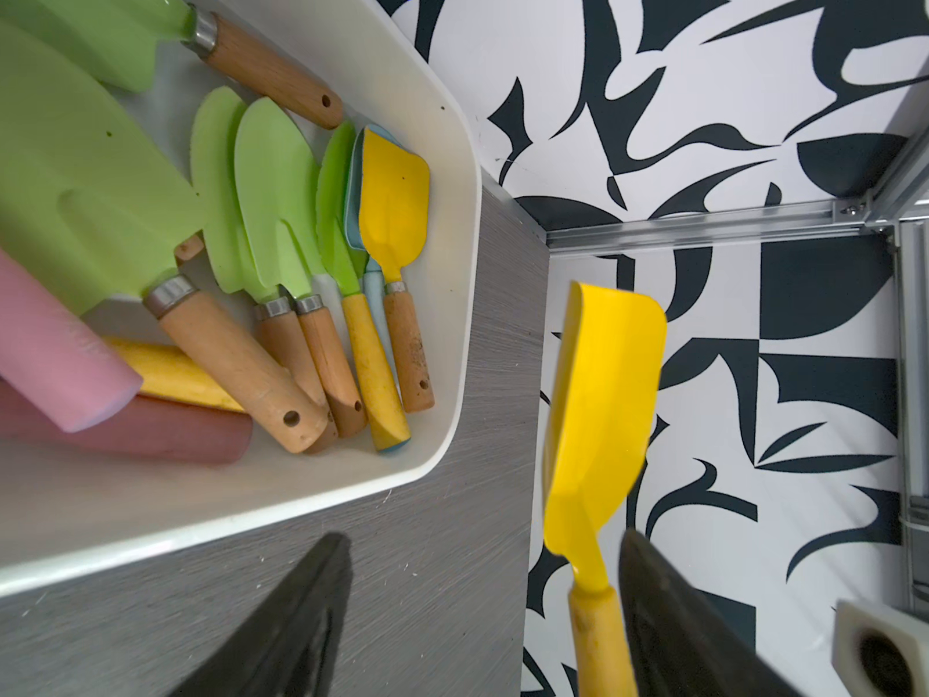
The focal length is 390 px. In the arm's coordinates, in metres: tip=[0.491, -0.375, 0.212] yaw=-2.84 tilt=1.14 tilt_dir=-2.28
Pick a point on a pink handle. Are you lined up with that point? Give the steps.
Pink handle: pixel (43, 342)
Where the gripper would land if it went straight down: (181, 471)
Offset right in the picture ≈ -0.043 m
Offset up in the picture ≈ 0.050 m
Picture right, in the arm's axes = (cos(yaw), sin(yaw)) = (cos(-2.84), sin(-2.84)) = (-0.955, -0.297)
Picture up, in the arm's axes = (-sin(yaw), cos(yaw)) = (0.297, -0.955)
Move = offset right × picture right + offset up × picture up = -0.043 × (-0.955, -0.297) + 0.050 × (0.297, -0.955) = (0.056, -0.035) m
Target = tip + move = (0.491, -0.375) + (0.056, -0.035) = (0.547, -0.410) m
Distance to move = √(0.056² + (-0.035)²) = 0.066 m
Lined up (within 0.02 m)? 0.066 ≥ 0.02, so no
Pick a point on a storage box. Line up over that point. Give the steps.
Storage box: pixel (20, 516)
Where the gripper would land if it went straight down: (181, 471)
Offset right in the picture ≈ -0.047 m
Offset up in the picture ≈ 0.001 m
Picture right, in the arm's axes = (cos(yaw), sin(yaw)) = (cos(-2.84), sin(-2.84)) = (-0.955, -0.297)
Picture up, in the arm's axes = (-sin(yaw), cos(yaw)) = (0.297, -0.955)
Move = offset right × picture right + offset up × picture up = -0.047 × (-0.955, -0.297) + 0.001 × (0.297, -0.955) = (0.045, 0.013) m
Target = tip + move = (0.491, -0.375) + (0.045, 0.013) = (0.536, -0.362) m
Distance to move = √(0.045² + 0.013²) = 0.047 m
Already lined up (within 0.02 m)? 0.047 ≥ 0.02, so no
